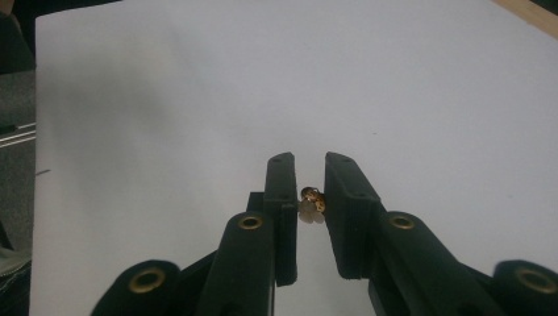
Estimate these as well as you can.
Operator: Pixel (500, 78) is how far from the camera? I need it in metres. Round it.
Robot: 0.28
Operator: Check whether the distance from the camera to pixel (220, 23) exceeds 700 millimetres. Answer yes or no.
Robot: No
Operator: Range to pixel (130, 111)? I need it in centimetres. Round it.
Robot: 23
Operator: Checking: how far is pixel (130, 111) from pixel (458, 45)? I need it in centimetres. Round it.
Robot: 33
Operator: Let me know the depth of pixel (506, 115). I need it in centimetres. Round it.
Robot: 25
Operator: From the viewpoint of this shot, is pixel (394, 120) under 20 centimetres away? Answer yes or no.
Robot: No
